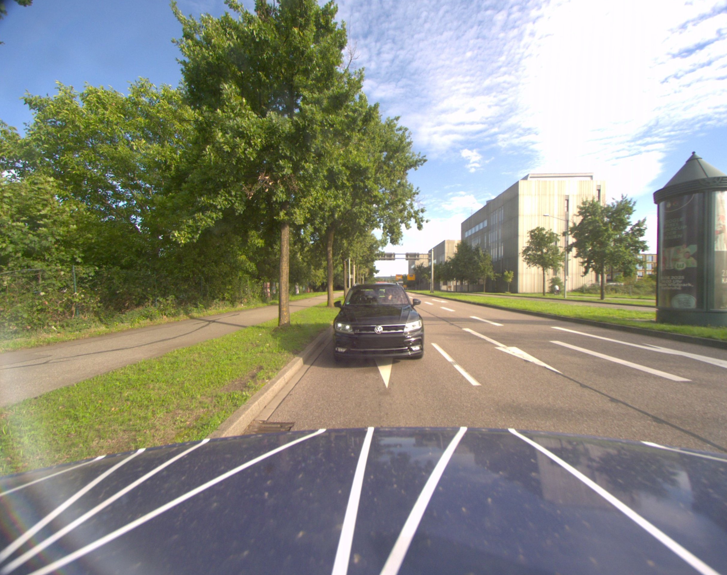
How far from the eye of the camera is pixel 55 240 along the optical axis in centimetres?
866

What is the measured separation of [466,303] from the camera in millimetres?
22018

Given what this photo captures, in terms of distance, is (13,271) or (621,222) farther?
(621,222)

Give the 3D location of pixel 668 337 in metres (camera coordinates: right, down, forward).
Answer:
(8.04, 1.30, 6.95)

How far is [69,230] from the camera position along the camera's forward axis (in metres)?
9.22

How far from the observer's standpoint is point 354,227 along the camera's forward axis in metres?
19.3

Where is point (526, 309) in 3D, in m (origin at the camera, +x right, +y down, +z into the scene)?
(8.56, 1.18, 14.09)

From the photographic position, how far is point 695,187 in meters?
7.73

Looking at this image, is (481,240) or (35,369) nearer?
(35,369)

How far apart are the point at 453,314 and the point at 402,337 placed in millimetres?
10847

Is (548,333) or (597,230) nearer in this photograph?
(548,333)

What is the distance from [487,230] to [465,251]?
11.9 metres

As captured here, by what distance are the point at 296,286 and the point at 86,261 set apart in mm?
35323

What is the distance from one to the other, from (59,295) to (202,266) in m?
5.92

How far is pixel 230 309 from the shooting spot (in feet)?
49.8

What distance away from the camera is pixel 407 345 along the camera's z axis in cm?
490

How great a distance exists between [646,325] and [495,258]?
208ft

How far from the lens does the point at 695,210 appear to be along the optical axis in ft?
25.7

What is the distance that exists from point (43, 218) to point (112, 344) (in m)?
4.30

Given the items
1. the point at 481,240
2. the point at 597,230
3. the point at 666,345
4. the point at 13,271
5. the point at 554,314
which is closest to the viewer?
the point at 666,345

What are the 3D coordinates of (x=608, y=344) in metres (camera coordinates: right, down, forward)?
(6.47, 1.50, 7.02)

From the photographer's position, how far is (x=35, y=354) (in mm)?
6243

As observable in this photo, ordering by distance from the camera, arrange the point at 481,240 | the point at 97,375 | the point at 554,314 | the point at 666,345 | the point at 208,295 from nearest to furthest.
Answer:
the point at 97,375
the point at 666,345
the point at 554,314
the point at 208,295
the point at 481,240
